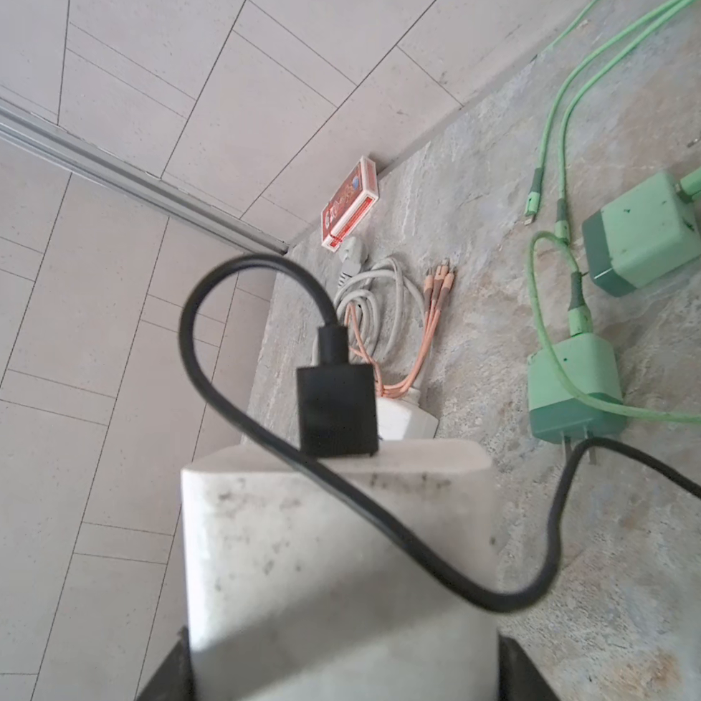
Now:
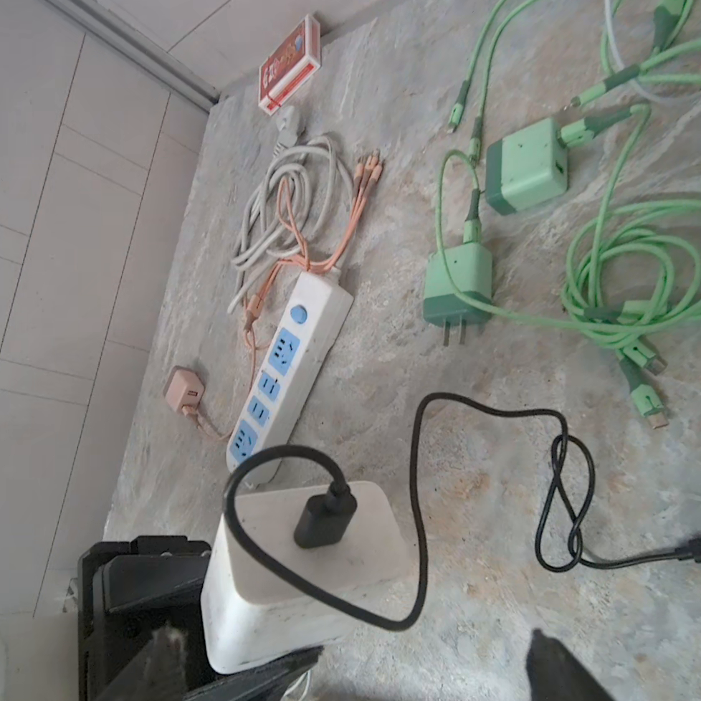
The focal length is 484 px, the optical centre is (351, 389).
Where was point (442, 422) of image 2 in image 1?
[582, 575]
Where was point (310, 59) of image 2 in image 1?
[368, 193]
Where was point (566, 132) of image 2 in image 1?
[689, 183]
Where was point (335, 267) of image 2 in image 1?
[412, 388]
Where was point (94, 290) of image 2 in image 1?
[175, 443]
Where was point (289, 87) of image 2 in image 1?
[350, 223]
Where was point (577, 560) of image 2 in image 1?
out of view
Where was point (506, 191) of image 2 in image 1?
[619, 264]
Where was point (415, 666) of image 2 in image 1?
out of view
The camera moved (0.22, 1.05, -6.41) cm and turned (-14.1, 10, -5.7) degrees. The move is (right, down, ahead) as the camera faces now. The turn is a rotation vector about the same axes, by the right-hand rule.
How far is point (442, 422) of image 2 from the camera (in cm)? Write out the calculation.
Same point in image 1: (582, 575)
Lens distortion: small, but non-square pixels can throw off triangulation
Estimated depth ≈ 34.0 cm
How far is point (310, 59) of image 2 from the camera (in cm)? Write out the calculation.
Same point in image 1: (368, 193)
Lens distortion: small, but non-square pixels can throw off triangulation
Estimated depth ≈ 52.8 cm
